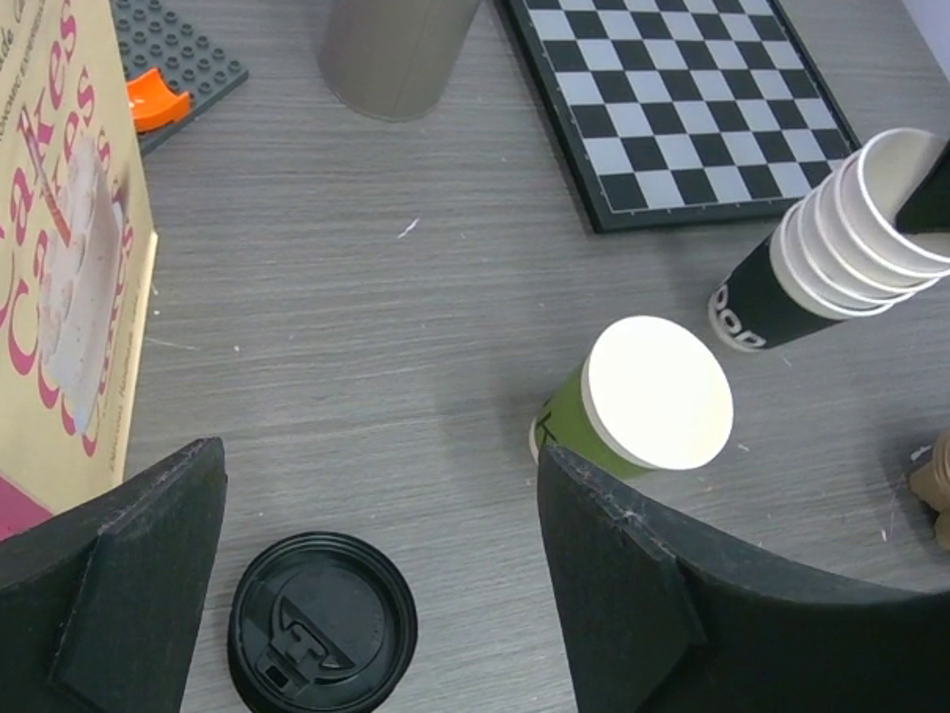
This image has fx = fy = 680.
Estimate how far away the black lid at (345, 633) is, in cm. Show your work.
True span ≈ 9.4 cm
Edge pixels: (230, 633), (416, 633)
Span in pixels = 416 - 230 = 186 px
Depth = focal length × true span / span in pixels = 680 × 9.4 / 186 = 34.4 cm
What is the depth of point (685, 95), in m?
0.603
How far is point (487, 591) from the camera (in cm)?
41.8
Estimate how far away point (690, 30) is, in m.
0.640
